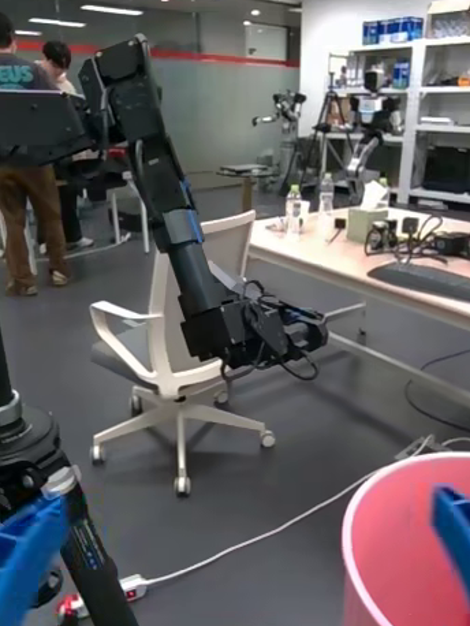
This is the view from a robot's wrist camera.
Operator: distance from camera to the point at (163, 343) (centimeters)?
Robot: 172.5cm
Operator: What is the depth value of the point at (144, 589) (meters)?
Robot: 1.468m
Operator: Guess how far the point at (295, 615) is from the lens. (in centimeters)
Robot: 137.0cm
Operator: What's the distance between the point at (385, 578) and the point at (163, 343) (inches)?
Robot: 56.8in
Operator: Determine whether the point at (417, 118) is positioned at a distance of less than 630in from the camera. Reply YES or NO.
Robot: YES
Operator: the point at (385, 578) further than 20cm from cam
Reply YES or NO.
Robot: YES
